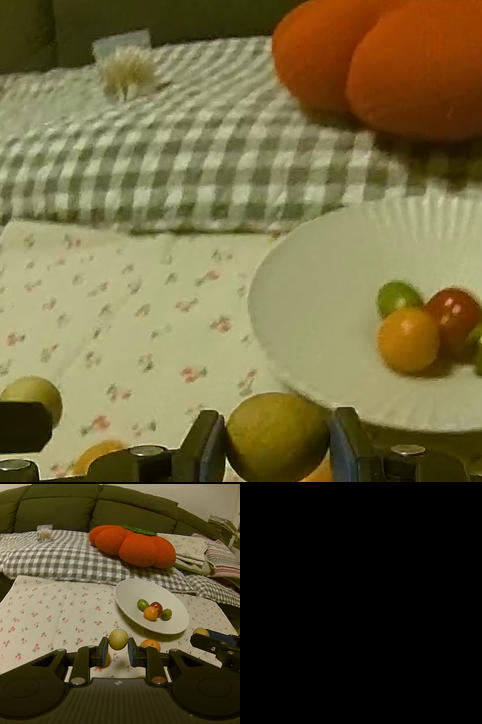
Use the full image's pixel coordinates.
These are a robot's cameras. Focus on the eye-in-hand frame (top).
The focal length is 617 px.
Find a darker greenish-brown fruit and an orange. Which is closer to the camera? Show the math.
Darker greenish-brown fruit: at (277, 441), depth ≈ 12.5 cm
Orange: at (409, 339), depth ≈ 30.7 cm
Depths: 12.5 < 30.7
Closer to the camera: darker greenish-brown fruit
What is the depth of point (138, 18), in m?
1.00
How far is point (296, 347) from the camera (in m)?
0.31
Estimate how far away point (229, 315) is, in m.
0.40
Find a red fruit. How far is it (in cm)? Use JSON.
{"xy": [455, 315], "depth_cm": 31.4}
